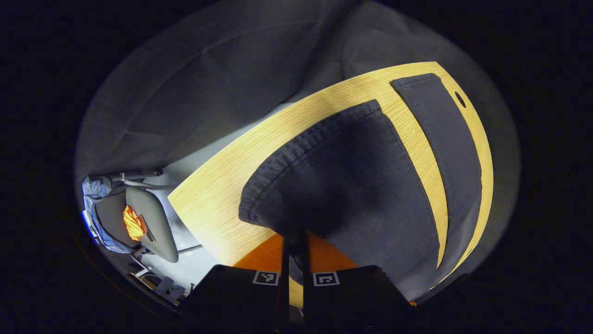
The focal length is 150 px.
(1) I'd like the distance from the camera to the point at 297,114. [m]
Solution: Approximately 0.151 m
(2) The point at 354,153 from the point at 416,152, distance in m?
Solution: Approximately 0.109 m
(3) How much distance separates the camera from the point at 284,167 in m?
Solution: Approximately 0.140 m
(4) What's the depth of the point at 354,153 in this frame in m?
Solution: Approximately 0.144 m
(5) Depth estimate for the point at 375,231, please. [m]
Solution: Approximately 0.143 m
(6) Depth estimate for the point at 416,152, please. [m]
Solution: Approximately 0.156 m
